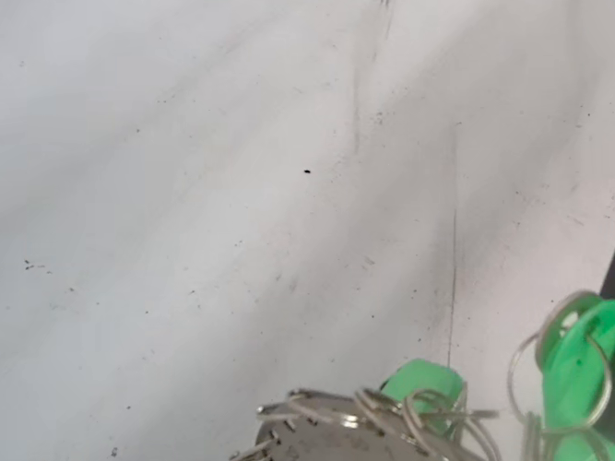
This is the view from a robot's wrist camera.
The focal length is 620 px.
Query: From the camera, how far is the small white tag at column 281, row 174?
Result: I can't spot any small white tag.
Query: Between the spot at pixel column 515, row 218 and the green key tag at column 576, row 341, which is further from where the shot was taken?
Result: The spot at pixel column 515, row 218.
